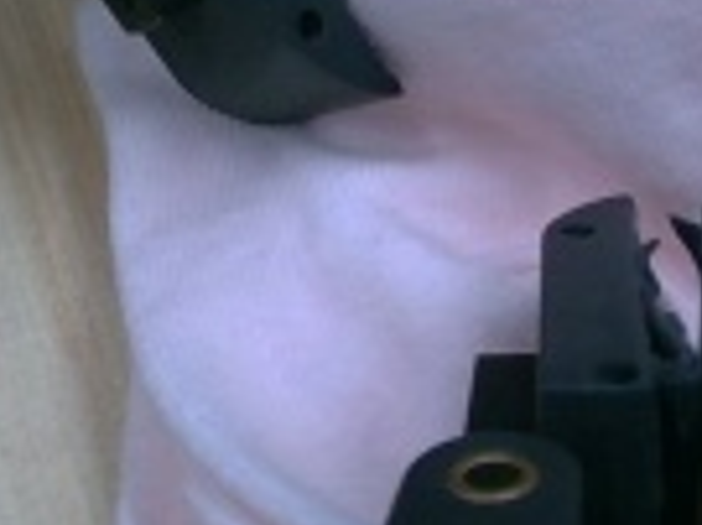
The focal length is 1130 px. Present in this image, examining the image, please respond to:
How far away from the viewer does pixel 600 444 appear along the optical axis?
0.064 metres

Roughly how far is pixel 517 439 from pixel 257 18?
0.055 meters

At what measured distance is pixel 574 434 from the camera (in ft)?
0.212

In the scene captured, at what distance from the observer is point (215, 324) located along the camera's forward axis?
3.98 inches

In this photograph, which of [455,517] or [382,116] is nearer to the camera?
[455,517]

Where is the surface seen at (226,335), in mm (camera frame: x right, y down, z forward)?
(-10, 6, 100)

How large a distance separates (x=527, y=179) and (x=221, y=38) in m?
0.033

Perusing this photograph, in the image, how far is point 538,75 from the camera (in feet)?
0.314

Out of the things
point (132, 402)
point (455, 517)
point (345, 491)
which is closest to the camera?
point (455, 517)

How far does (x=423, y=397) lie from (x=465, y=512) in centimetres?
3.5

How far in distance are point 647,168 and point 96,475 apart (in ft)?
0.203

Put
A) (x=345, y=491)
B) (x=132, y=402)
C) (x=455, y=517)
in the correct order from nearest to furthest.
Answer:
(x=455, y=517) → (x=345, y=491) → (x=132, y=402)

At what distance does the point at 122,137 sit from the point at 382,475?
1.99 inches

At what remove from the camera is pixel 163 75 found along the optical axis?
12.9 centimetres

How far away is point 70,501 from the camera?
0.117 meters

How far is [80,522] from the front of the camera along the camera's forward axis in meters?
0.116

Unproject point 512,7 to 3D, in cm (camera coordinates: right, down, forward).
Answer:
(1.4, -2.2, 9.5)

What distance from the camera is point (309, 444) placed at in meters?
0.095

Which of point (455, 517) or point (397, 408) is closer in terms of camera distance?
point (455, 517)

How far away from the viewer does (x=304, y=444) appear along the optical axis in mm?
95

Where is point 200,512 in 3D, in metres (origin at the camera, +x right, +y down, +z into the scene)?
(-0.012, 0.020, 0.097)
